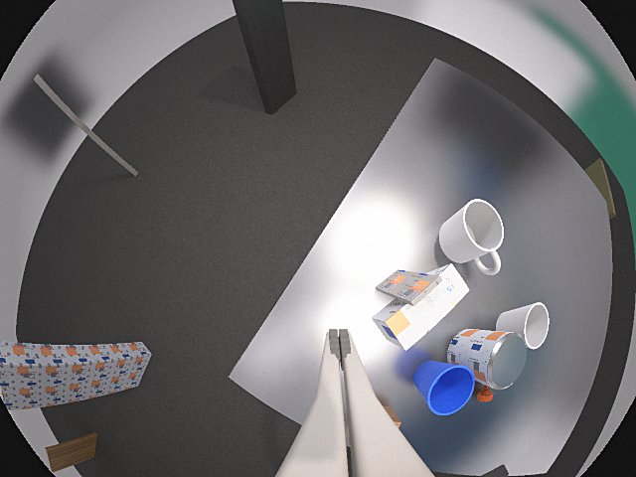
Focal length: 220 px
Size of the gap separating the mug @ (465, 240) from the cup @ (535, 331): 7.8 centimeters
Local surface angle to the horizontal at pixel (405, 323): 0 degrees
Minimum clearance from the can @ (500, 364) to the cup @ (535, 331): 2.7 centimeters
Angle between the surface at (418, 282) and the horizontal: 73 degrees
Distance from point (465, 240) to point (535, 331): 21.7 centimeters
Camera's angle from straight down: 17 degrees
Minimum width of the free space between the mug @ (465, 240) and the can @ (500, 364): 8.4 centimeters
